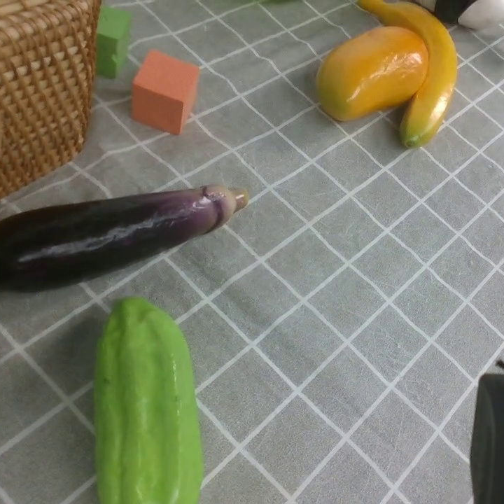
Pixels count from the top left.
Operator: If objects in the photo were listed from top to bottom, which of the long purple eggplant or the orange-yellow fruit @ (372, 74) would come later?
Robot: The long purple eggplant
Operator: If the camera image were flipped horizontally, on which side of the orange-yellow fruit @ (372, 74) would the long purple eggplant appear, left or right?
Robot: Right
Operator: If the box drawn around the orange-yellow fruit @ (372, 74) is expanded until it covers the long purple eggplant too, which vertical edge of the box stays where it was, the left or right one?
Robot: Right
